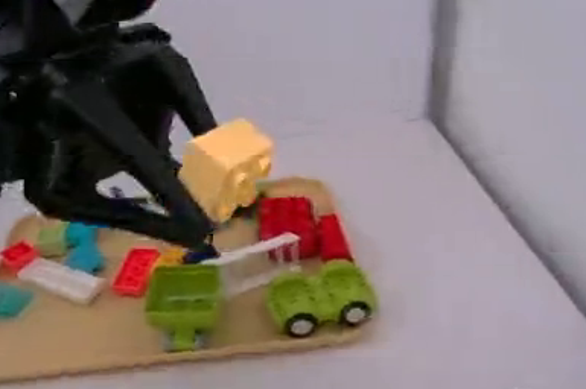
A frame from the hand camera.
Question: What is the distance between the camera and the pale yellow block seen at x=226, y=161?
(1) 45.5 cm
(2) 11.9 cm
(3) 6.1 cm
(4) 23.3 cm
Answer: 4

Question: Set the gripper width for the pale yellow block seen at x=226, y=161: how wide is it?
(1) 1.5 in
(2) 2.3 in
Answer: 1

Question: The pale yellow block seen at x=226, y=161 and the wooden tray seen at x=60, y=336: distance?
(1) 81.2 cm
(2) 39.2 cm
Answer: 2

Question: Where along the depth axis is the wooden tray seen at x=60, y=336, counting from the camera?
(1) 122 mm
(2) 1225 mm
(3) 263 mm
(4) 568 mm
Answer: 4

